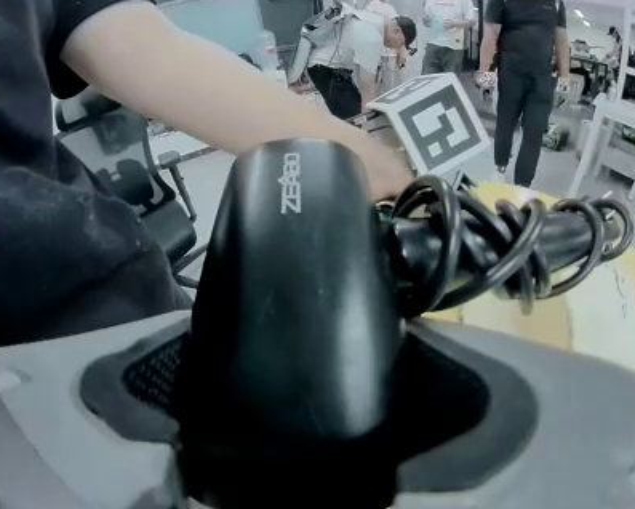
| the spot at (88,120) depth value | 78.8 centimetres |
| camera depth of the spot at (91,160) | 87.1 centimetres |
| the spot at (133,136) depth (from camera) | 95.3 centimetres |
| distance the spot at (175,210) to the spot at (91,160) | 53.6 centimetres |
